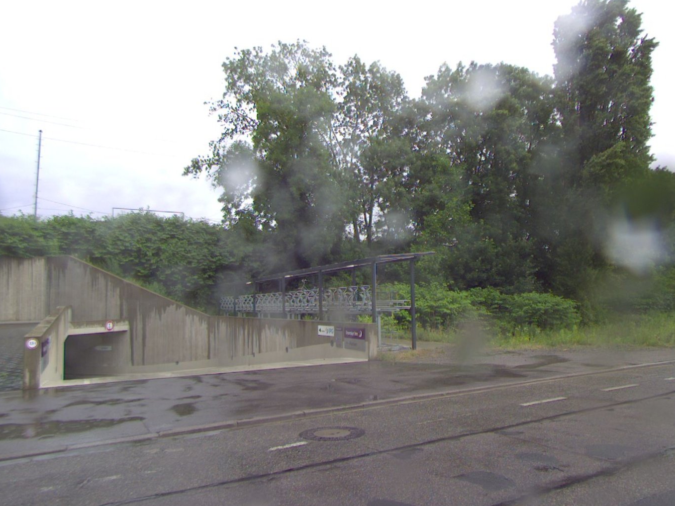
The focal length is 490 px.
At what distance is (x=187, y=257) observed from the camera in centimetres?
3602

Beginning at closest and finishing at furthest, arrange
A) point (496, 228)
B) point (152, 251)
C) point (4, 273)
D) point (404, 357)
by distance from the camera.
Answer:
point (404, 357) → point (4, 273) → point (152, 251) → point (496, 228)

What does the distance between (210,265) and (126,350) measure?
29.6ft

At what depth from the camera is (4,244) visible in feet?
106

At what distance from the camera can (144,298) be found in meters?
30.6

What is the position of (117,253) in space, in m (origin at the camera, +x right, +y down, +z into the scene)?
(-16.20, 0.04, 36.32)

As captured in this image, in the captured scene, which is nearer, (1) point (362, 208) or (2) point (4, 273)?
(2) point (4, 273)

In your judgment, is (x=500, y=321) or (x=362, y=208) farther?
(x=362, y=208)

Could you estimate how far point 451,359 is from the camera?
1269 centimetres

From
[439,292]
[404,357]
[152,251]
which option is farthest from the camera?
[152,251]

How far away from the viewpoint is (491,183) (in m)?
39.4

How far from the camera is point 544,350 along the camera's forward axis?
559 inches

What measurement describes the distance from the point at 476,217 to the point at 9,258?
34372mm

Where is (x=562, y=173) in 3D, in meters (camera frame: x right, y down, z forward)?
(22.41, -7.55, 48.83)

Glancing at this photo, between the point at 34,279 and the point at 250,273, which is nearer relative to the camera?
the point at 34,279

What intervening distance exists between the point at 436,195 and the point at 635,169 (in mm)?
16480

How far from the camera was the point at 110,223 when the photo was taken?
126ft

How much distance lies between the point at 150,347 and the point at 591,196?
3378 cm

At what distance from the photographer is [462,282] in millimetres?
36347

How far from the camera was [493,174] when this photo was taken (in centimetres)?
4736

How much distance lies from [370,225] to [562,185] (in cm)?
1798

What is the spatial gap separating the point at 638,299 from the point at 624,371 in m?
45.7

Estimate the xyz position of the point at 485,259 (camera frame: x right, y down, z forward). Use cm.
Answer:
(1165, 51, 3837)
